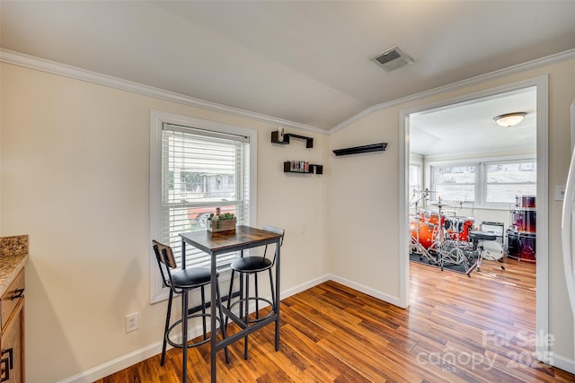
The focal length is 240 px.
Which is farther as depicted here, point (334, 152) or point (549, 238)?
point (334, 152)

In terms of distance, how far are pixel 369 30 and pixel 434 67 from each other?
0.78m

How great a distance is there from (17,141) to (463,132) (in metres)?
5.83

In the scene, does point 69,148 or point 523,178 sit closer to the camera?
point 69,148

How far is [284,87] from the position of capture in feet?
7.36

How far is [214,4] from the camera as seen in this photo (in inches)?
53.3

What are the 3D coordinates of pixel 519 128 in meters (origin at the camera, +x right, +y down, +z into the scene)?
(4.01, -1.09, 4.06)

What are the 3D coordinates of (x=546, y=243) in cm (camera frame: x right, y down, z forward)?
(198, 40, 179)

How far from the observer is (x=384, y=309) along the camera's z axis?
2.62 m

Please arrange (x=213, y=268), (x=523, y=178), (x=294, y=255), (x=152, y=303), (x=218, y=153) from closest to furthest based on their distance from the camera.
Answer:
(x=213, y=268), (x=152, y=303), (x=218, y=153), (x=294, y=255), (x=523, y=178)

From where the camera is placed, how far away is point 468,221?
14.8 ft

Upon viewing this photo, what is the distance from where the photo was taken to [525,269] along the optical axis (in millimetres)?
3855

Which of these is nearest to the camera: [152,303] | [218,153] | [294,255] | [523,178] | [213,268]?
[213,268]

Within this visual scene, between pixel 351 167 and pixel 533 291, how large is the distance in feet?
9.13

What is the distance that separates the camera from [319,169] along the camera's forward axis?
3227 millimetres

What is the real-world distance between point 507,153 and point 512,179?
0.57m

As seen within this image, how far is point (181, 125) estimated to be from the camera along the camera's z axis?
2057mm

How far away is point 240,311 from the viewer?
223cm

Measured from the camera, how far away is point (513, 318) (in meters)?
2.42

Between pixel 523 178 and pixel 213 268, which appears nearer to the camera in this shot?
pixel 213 268

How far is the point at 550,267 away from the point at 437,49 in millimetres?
1862

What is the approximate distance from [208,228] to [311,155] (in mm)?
1719

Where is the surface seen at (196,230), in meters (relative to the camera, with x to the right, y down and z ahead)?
(-0.85, 0.37, 2.20)
